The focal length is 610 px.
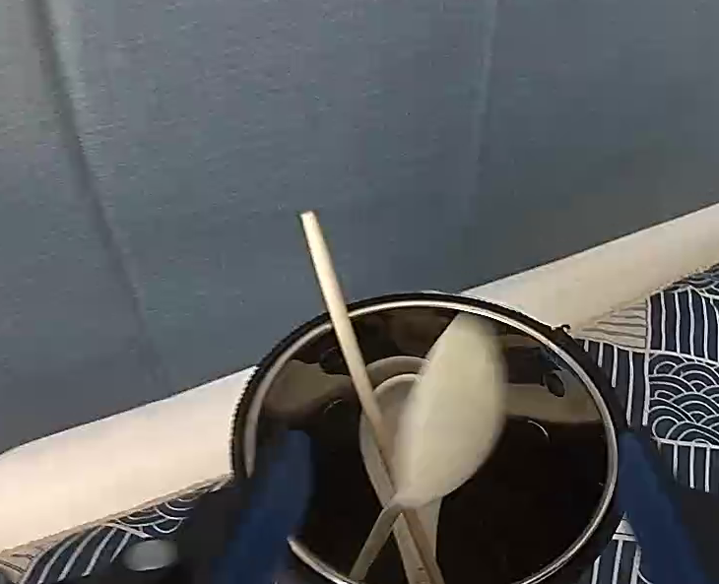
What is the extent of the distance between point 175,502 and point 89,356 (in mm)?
90

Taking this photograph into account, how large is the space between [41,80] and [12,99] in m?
0.015

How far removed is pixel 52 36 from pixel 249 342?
0.206 meters

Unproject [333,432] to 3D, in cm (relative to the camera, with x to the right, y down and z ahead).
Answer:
(-0.9, 4.5, 19.1)

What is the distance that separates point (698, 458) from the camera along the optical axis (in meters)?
0.311

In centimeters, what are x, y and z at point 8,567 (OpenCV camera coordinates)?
(-19.8, 14.7, 26.6)

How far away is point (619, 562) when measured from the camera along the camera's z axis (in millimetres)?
269

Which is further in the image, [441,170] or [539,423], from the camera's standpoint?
[441,170]

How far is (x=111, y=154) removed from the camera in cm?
24.1

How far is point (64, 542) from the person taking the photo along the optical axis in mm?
282

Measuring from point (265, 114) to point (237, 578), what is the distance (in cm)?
21.6

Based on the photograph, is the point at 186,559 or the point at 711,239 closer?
the point at 186,559

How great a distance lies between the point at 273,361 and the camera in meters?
0.171

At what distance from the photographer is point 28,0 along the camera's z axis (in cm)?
18.4

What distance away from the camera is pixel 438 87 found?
0.950ft

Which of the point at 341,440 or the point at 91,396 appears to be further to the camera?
the point at 91,396

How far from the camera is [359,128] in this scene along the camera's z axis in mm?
288
